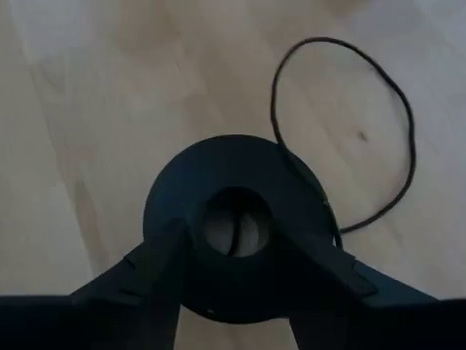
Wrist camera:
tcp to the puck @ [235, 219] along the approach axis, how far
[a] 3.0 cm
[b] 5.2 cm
[a]
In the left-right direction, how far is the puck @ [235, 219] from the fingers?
Right by 0.6 cm
